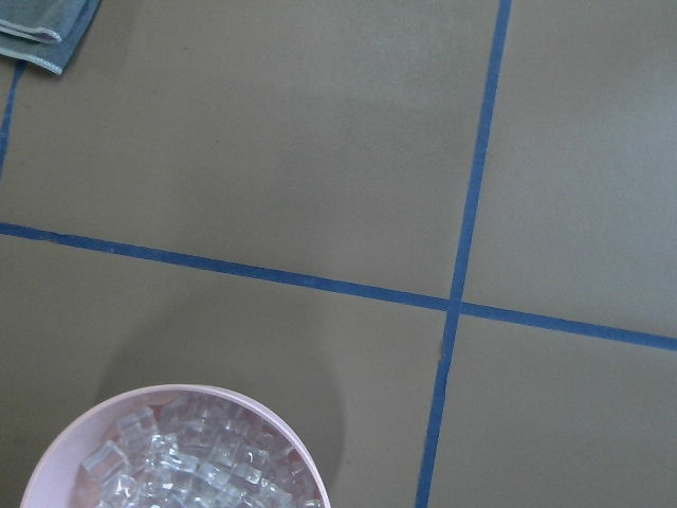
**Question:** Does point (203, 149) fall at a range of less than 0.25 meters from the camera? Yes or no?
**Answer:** No.

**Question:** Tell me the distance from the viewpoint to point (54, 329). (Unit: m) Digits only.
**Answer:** 0.409

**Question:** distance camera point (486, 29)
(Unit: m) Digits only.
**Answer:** 0.416

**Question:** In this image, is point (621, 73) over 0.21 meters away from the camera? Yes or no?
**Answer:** Yes.

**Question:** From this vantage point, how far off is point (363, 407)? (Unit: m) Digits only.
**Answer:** 0.399

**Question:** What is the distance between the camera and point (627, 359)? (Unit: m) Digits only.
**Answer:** 0.396

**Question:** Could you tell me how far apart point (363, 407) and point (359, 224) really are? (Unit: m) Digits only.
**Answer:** 0.150

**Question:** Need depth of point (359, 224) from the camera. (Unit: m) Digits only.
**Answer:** 0.408

